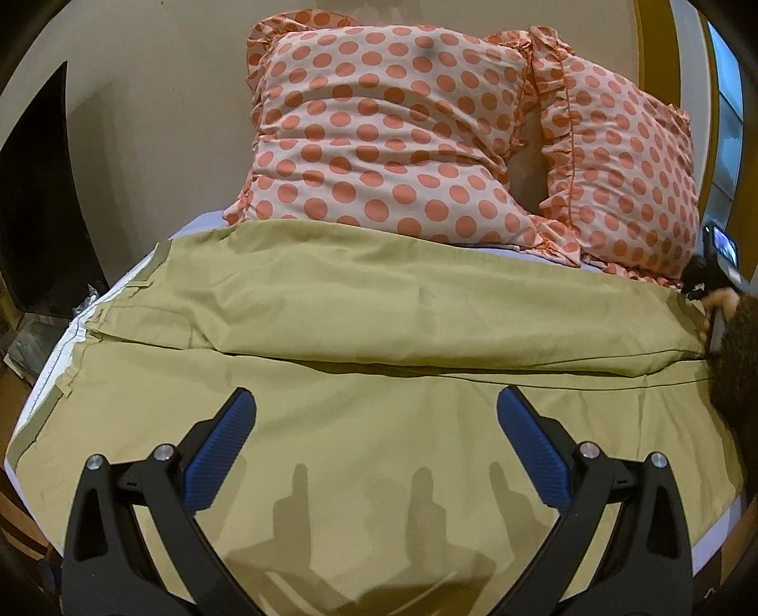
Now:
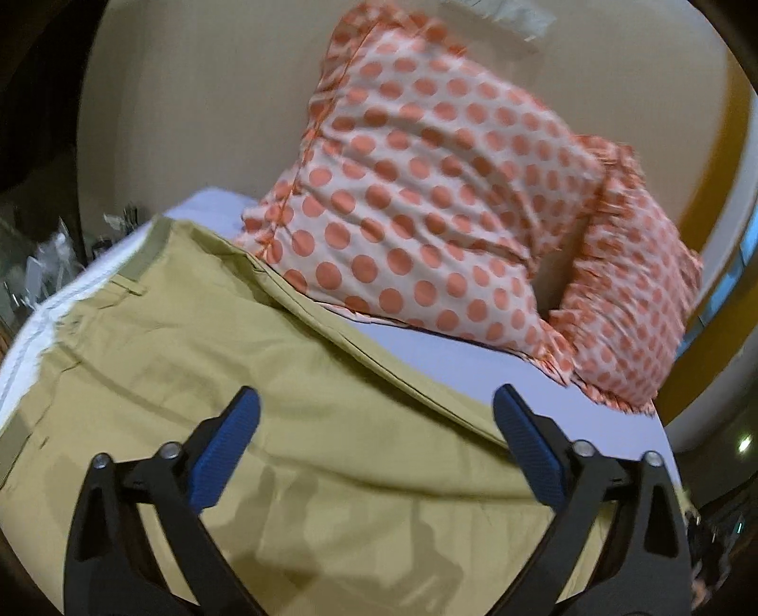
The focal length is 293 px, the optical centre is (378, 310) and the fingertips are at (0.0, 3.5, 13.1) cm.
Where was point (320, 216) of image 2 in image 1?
[271, 185]
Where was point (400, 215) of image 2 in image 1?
[334, 159]
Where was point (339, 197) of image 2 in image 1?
[282, 166]
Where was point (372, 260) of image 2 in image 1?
[320, 200]
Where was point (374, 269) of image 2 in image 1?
[324, 206]
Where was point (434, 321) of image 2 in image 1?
[395, 231]
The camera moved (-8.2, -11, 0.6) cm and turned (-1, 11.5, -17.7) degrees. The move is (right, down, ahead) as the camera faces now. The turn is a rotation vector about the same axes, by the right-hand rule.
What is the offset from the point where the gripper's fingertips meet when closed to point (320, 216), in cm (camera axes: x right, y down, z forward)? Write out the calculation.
Match in image 1: (271, 185)
Lens distortion: too large to triangulate
Depth by eye ≈ 29.8 cm
Right of the camera ≈ -6.2 cm
Down from the camera ≈ -10.1 cm
Offset = (right, down, depth) − fingertips = (-6.2, -10.1, 29.8) − (0.0, 3.5, 13.1) = (-6.2, -13.6, 16.7) cm
If I closed now, would that point be between the fingertips? no
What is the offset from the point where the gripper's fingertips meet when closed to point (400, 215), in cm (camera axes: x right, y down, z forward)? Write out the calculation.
Match in image 1: (334, 159)
Lens distortion: too large to triangulate
Depth by eye ≈ 30.9 cm
Right of the camera ≈ 2.4 cm
Down from the camera ≈ -10.4 cm
Offset = (right, down, depth) − fingertips = (2.4, -10.4, 30.9) − (0.0, 3.5, 13.1) = (2.4, -13.9, 17.8) cm
If I closed now, would that point be between the fingertips? no
